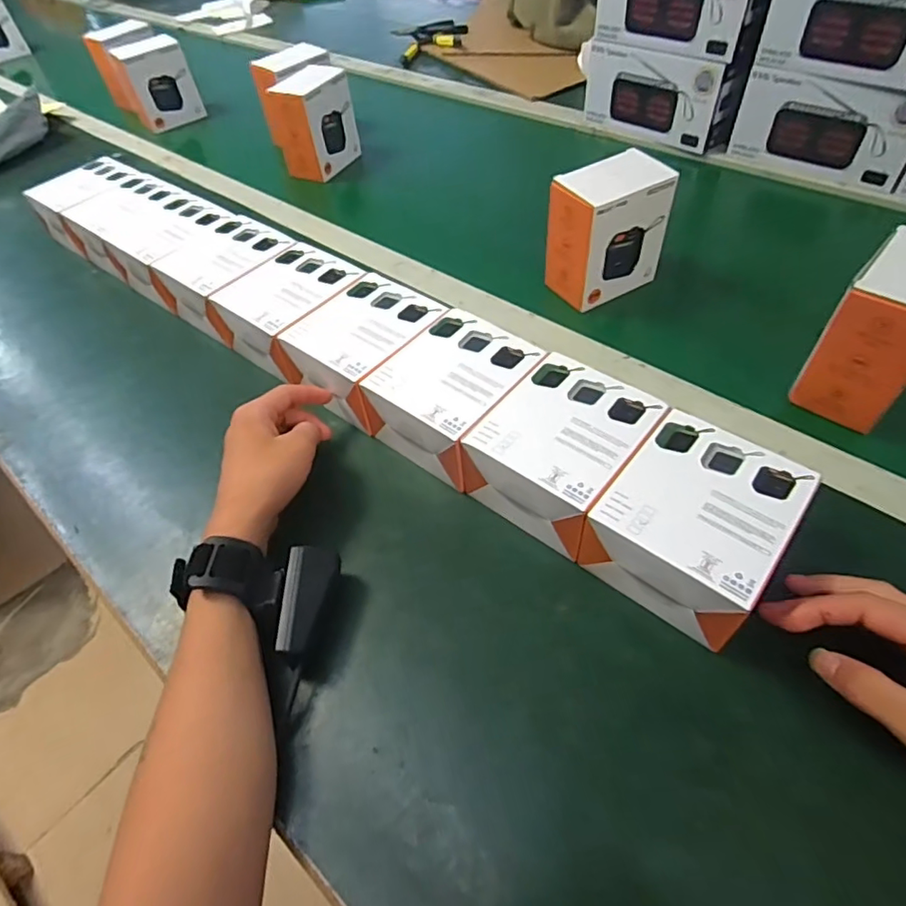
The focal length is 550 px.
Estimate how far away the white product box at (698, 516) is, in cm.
34.8
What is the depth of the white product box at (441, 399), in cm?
43.8
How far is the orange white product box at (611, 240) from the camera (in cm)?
54.2
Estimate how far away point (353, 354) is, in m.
0.451
